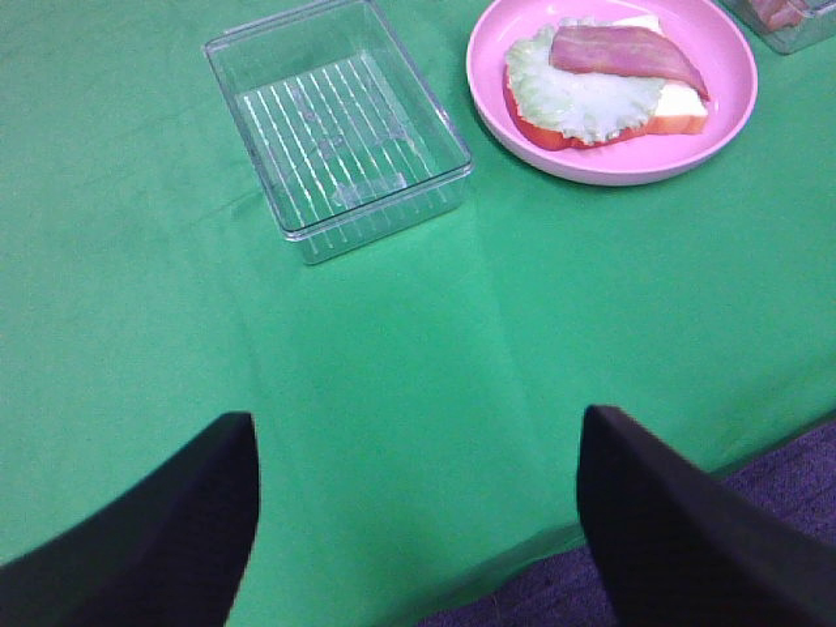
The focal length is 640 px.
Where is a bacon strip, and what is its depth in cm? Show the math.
Location: (625, 51)
Edges: (554, 38), (694, 67)
Span in the image = sqrt((694 - 554)^2 + (67 - 38)^2) = 143 px
Physical span ≈ 10.5 cm
Distance from the camera = focal length * physical span / span in the image = 640 * 10.5 / 143 = 47.0 cm
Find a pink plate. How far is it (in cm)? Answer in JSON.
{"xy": [700, 29], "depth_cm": 50.8}
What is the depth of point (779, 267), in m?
0.429
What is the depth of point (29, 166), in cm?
49.0
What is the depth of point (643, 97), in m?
0.468
